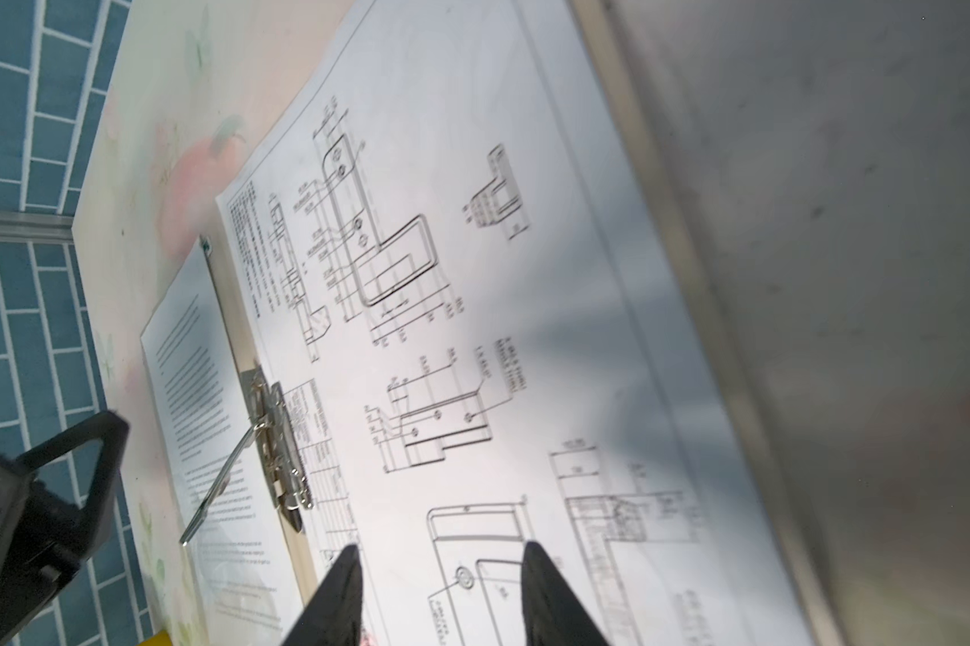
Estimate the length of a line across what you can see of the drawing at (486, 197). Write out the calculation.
Actual size ≈ 1.8 cm
Endpoints: (468, 203), (517, 188)
Size in pixels = √((517 − 468)² + (203 − 188)²) = 51 px
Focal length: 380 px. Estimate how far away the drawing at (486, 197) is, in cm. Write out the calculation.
Depth = focal length × actual size / size in pixels = 380 × 1.8 / 51 = 13.4 cm
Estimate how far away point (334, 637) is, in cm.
6.9
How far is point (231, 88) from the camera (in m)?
0.235
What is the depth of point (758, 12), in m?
0.084
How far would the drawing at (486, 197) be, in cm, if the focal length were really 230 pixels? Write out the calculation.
Depth = focal length × actual size / size in pixels = 230 × 1.8 / 51 = 8.1 cm
